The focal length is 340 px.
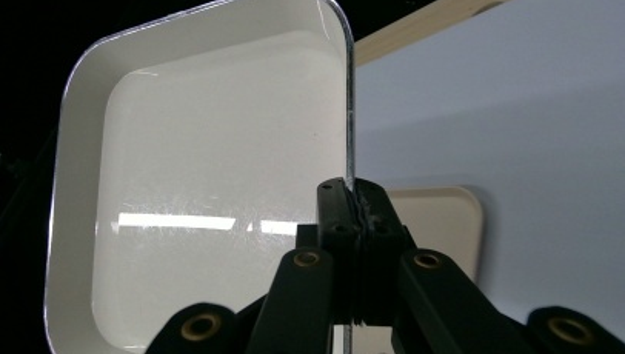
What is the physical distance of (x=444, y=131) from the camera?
0.37m

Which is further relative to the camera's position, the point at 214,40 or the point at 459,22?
the point at 459,22

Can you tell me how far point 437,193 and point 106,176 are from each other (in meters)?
0.28

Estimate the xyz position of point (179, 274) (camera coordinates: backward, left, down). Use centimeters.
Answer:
(-19.6, 7.8, 5.7)

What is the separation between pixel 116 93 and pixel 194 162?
0.304 ft

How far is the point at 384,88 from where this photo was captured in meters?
0.48

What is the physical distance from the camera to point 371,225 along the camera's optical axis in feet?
0.26

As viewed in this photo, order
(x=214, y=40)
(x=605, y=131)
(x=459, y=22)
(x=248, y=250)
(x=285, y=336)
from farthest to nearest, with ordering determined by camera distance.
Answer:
(x=459, y=22) → (x=605, y=131) → (x=214, y=40) → (x=248, y=250) → (x=285, y=336)

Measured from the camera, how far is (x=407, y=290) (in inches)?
2.59

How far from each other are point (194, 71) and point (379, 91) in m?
0.32

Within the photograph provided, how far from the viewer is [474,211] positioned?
0.977 ft

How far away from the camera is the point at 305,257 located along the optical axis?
72 mm

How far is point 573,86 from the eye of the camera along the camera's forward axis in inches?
11.12

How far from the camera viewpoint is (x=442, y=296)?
0.06 meters

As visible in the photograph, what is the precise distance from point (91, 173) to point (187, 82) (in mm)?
92

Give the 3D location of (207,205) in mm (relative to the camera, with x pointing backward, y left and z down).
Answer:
(-197, 62, 17)

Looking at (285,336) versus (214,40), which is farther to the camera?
(214,40)

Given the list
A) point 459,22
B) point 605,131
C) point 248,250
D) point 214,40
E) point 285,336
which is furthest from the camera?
point 459,22

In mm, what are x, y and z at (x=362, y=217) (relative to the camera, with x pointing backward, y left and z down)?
(-86, -13, 11)

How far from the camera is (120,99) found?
24.1 centimetres

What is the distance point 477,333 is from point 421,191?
30.8 centimetres

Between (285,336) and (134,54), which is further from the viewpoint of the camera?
(134,54)

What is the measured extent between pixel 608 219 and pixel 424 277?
0.804 ft
